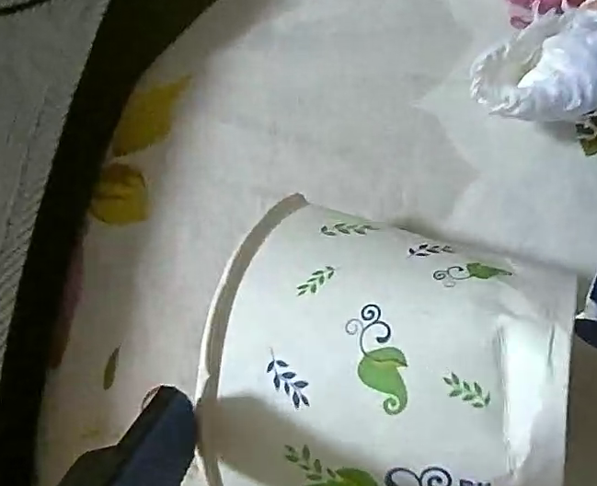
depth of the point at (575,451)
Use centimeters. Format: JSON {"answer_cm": 12.9}
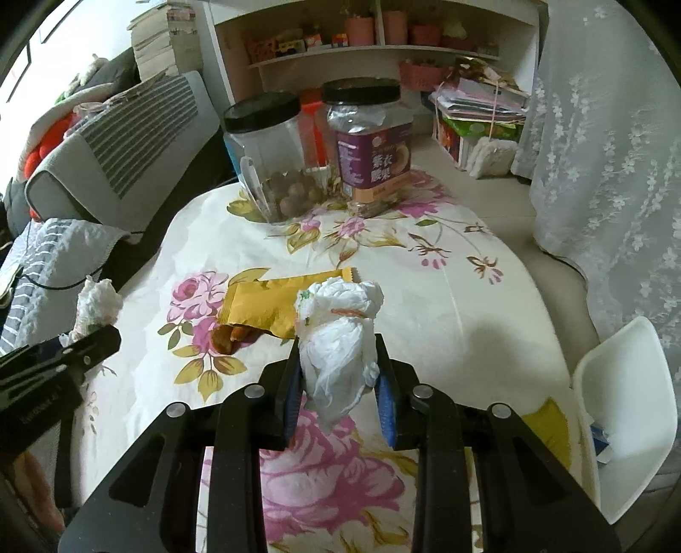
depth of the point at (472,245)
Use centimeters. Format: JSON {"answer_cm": 27.9}
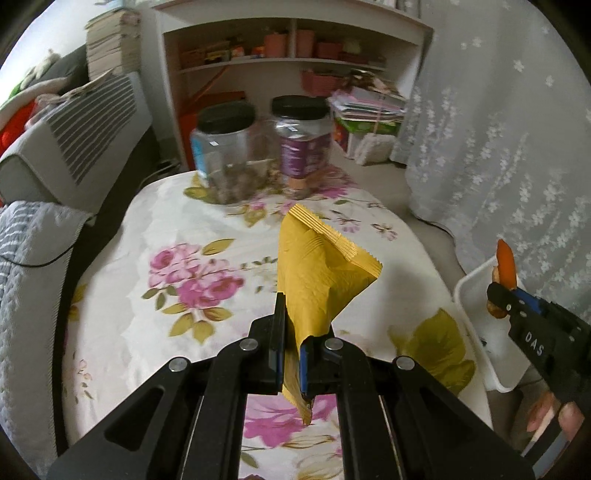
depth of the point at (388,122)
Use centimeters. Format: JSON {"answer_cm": 80.7}
